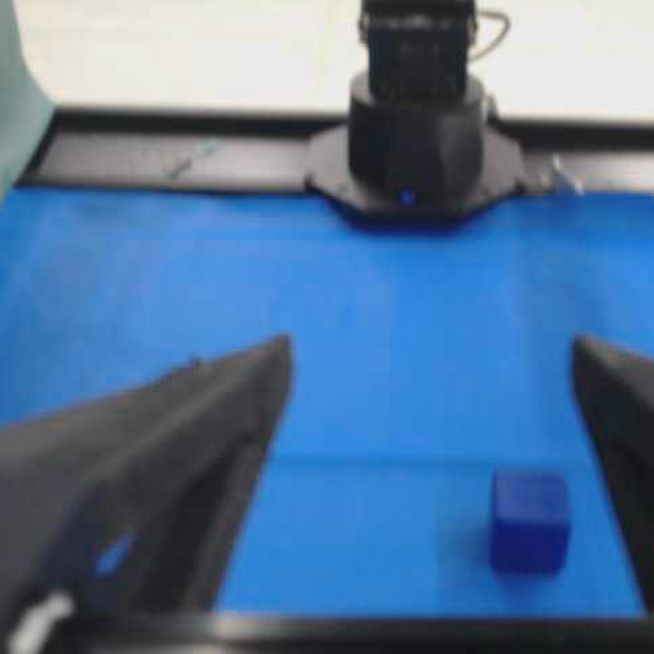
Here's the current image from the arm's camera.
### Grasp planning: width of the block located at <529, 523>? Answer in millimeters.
39

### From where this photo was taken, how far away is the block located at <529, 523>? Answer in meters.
0.441

